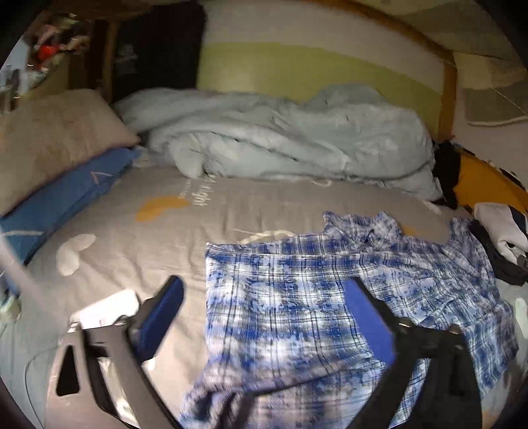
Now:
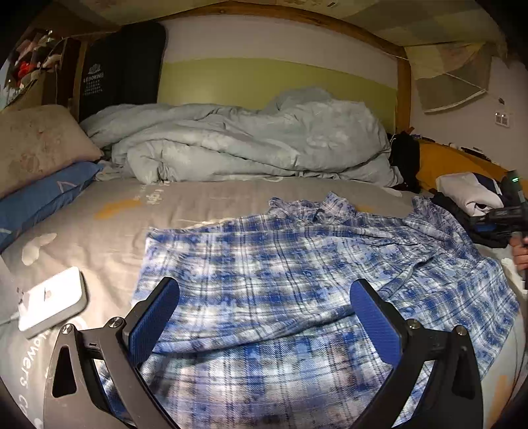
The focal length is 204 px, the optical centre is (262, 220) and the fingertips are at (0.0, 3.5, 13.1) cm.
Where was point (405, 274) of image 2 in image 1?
[437, 312]
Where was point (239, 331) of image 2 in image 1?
[311, 368]
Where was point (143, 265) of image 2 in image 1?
[209, 293]
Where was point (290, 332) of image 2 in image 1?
[349, 368]
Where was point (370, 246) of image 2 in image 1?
[413, 279]
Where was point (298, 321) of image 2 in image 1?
[357, 359]
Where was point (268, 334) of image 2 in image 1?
[334, 370]
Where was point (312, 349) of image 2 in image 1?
[363, 380]
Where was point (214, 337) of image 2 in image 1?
[293, 375]
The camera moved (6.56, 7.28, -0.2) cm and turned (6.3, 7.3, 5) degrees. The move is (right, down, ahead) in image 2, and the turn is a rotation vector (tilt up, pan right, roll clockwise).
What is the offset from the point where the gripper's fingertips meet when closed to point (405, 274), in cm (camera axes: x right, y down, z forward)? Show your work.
In image 1: (437, 312)
Lens distortion: too large to triangulate
Depth: about 23.8 cm
Right of the camera: about 21.0 cm
Down from the camera: about 7.9 cm
From the fingertips = (right, down, depth) - fingertips = (21.0, 7.9, 23.8) - (0.0, 3.5, 13.1) = (21.0, 4.4, 10.7) cm
If I closed now, would that point be between the fingertips? no
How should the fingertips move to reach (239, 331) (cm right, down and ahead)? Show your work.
In image 1: (311, 368)
Lens distortion: too large to triangulate
Depth: about 15.8 cm
Right of the camera: about -2.1 cm
Down from the camera: about 9.7 cm
From the fingertips = (right, down, depth) - fingertips = (-2.1, 9.7, 15.8) - (0.0, 3.5, 13.1) = (-2.1, 6.2, 2.7) cm
If I closed now, would that point be between the fingertips? no
